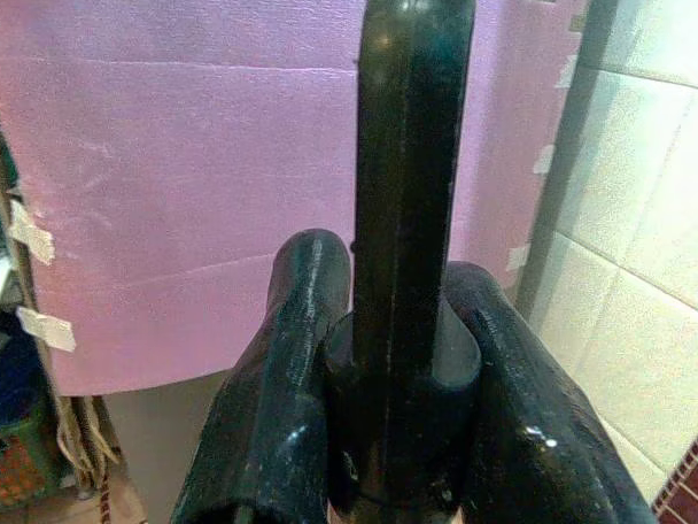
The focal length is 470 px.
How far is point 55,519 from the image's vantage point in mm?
799

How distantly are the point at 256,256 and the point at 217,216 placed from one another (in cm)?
5.5

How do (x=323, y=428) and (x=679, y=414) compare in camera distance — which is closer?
(x=323, y=428)

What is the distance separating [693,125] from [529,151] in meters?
0.177

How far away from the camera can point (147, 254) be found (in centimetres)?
39.2

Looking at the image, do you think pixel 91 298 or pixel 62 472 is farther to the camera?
pixel 62 472

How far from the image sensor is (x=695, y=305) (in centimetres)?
53.5

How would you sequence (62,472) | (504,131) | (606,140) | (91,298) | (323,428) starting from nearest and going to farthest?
(323,428), (91,298), (504,131), (606,140), (62,472)

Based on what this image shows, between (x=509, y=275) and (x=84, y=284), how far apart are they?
0.482m

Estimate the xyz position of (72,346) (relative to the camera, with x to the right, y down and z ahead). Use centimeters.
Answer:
(-24.2, 7.4, 41.0)

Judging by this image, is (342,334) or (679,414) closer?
(342,334)

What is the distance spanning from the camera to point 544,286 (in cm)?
74.3

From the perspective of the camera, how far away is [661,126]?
0.535 m

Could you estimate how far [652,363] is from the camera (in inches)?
23.46

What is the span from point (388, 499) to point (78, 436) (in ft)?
2.586

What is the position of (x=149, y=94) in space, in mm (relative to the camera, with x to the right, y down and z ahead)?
(-143, -120, 337)

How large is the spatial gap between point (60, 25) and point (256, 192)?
6.81 inches

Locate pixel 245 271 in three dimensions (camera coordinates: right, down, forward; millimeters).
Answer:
(-97, 9, 436)

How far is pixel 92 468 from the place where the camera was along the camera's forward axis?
28.50 inches

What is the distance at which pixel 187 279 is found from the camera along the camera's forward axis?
417 millimetres

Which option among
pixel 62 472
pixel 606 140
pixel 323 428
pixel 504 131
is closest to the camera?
pixel 323 428

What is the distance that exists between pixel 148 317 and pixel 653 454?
0.651m

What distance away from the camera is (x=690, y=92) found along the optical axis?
1.647ft
